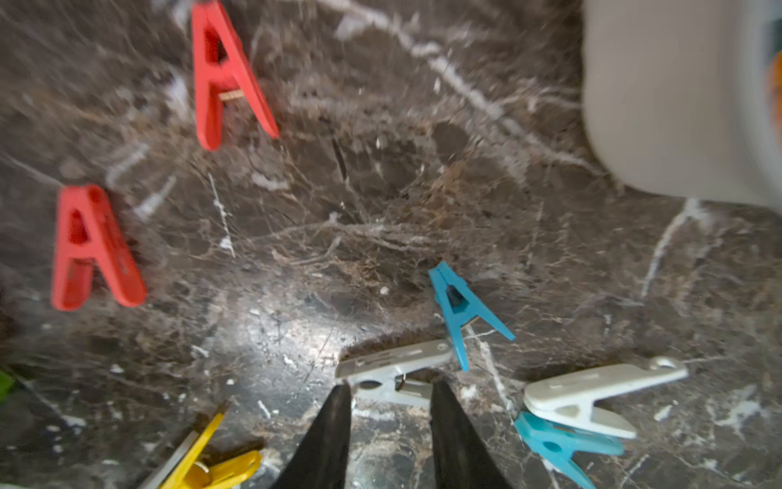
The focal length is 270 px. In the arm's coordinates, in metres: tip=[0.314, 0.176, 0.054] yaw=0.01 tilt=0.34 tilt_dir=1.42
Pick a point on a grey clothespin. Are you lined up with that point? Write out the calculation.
Grey clothespin: pixel (393, 368)
Where the gripper would land: (386, 345)
Offset right in the picture ≈ 0.003 m
Offset up in the picture ≈ -0.006 m
Picture right, in the arm's axes = (cos(yaw), sin(yaw)) = (cos(0.01), sin(0.01)) = (1.000, 0.010)
Picture up, in the arm's axes = (-sin(yaw), cos(yaw)) = (-0.010, 1.000)
Move = offset right × picture right + offset up × picture up = 0.003 × (1.000, 0.010) + (-0.006) × (-0.010, 1.000) = (0.003, -0.006) m
Goal = tip + move = (0.314, 0.176) + (0.003, -0.006) = (0.317, 0.170) m
Length of the move = √(0.003² + (-0.006)²) = 0.007 m
Lined up (within 0.02 m)? 0.007 < 0.02, so yes
